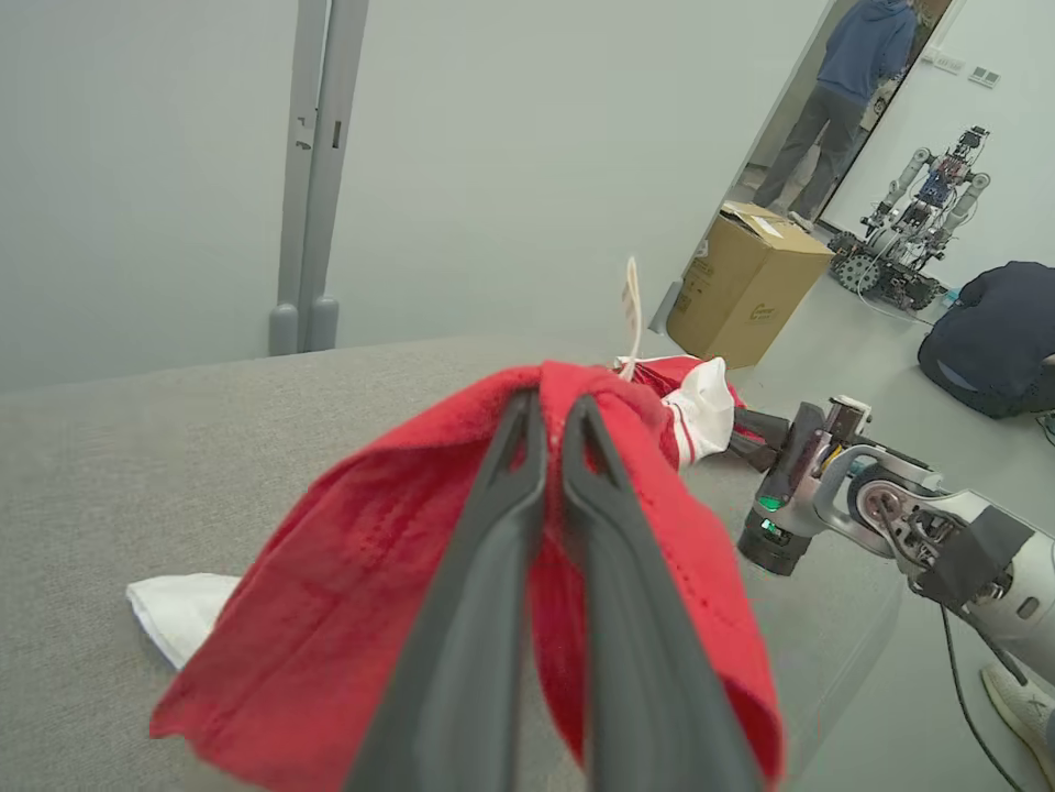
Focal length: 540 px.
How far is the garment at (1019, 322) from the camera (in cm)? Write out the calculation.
Physical size ~ 43.0 cm
Endpoints: (1006, 265), (1035, 384)
Size in the image = sqrt((1035 - 1006)**2 + (384 - 265)**2) = 122 px
Depth = focal length * physical size / size in the image = 540 * 43.0 / 122 = 190.3 cm
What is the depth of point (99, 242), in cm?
55.9
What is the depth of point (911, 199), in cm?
268.3
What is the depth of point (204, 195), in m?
0.589
